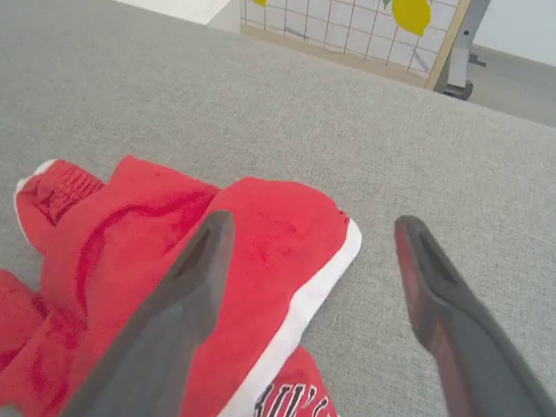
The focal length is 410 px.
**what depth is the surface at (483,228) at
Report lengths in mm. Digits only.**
287

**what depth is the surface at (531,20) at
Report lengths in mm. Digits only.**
865

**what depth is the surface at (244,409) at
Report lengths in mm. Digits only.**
168

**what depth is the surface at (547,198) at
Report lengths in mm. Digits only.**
312

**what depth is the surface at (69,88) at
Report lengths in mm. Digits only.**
345

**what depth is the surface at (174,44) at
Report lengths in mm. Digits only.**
403

